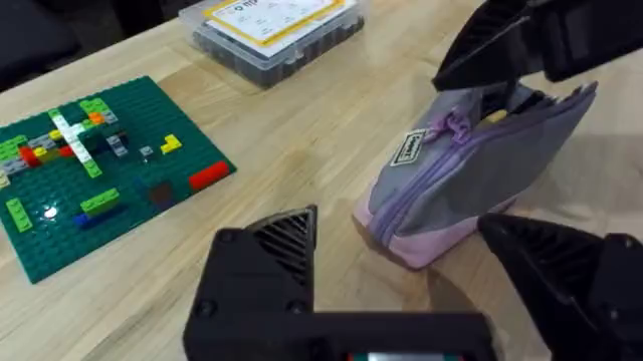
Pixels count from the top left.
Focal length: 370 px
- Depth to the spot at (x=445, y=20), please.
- 51.5 cm
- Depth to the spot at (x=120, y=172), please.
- 29.7 cm
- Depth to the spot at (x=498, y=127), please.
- 22.9 cm
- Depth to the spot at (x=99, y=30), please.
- 185.3 cm
